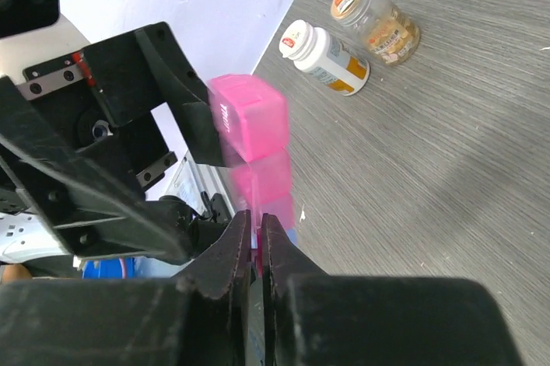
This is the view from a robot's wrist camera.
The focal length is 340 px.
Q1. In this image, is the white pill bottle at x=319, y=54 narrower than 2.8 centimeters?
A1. No.

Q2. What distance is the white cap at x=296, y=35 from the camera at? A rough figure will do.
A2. 36 centimeters.

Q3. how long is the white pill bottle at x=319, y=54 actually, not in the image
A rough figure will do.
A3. 11 centimeters.

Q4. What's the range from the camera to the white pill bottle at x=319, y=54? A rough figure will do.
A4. 36 centimeters.

